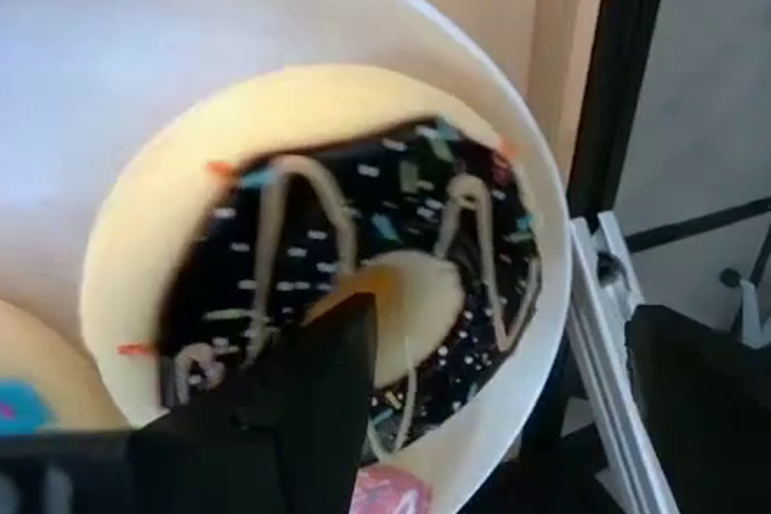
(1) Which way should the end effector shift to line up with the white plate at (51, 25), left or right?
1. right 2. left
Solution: 2.
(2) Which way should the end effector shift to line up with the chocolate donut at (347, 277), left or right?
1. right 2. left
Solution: 2.
